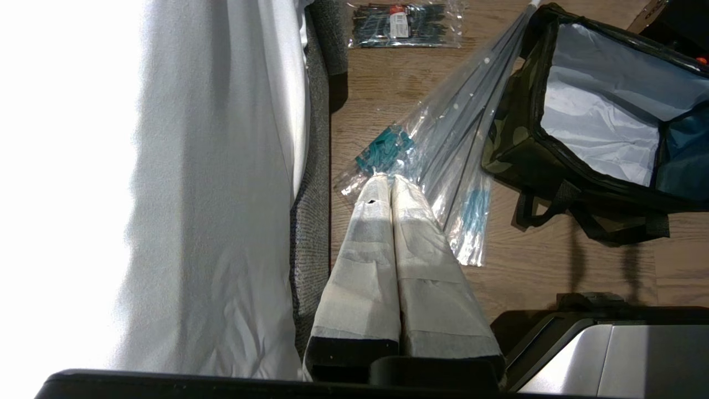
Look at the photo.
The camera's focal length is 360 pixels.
Estimate the camera's range to the point at (561, 116). In mm, please. No need to be exact. Leave out the unit.
657

Which is farther out, the point at (82, 254) or the point at (559, 134)?
point at (559, 134)

Compare the point at (278, 49) with the point at (408, 18): which one is closer to the camera?
point at (278, 49)

How far back from the lens is the point at (67, 351) in mm? No need to be exact. Leave out the unit.
109

How far are the point at (561, 116) and the point at (278, 49) from each other in mm? No need to be exact. Leave out the unit.
592

please estimate depth for the point at (347, 147)
In mm, please. No need to be exact. Leave out the unit.
673

